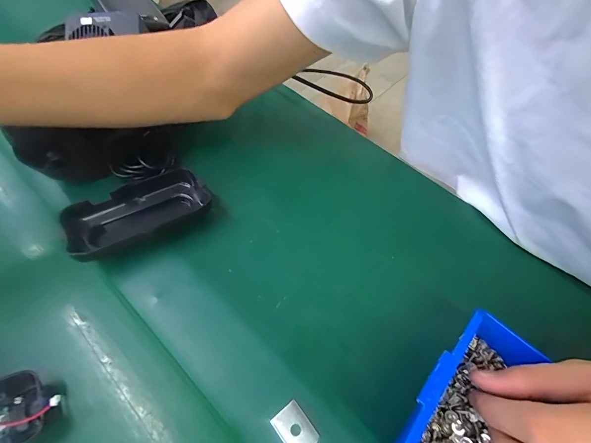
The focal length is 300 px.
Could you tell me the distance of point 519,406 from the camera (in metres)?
0.156

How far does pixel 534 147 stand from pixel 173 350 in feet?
0.962

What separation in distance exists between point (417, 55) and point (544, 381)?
23.3cm

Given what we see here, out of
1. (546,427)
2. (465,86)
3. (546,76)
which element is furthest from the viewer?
(465,86)

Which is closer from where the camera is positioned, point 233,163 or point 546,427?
point 546,427

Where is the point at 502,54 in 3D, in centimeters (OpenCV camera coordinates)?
(12.9, -10.4, 19.0)

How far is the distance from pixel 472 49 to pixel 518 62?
0.103ft

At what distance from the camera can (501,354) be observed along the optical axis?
8.03 inches

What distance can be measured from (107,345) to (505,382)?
26.2cm

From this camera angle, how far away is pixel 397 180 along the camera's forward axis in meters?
0.368

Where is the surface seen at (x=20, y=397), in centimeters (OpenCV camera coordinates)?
(-17.4, 11.1, 19.2)

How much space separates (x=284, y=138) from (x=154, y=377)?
281mm

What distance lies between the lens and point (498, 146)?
23.1cm

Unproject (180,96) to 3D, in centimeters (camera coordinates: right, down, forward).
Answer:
(-9.9, -10.8, 26.3)

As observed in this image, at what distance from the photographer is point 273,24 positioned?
0.845 ft

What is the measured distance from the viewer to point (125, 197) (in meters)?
0.262

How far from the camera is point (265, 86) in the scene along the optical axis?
11.30 inches

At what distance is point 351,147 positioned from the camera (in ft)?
1.256

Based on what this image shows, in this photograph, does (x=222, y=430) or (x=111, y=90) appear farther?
(x=111, y=90)

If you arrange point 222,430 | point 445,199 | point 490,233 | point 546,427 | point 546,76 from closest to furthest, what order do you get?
point 546,427 < point 546,76 < point 222,430 < point 490,233 < point 445,199

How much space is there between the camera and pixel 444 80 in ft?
0.769

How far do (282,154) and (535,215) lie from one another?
25.1cm

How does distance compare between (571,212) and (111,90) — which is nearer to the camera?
(571,212)
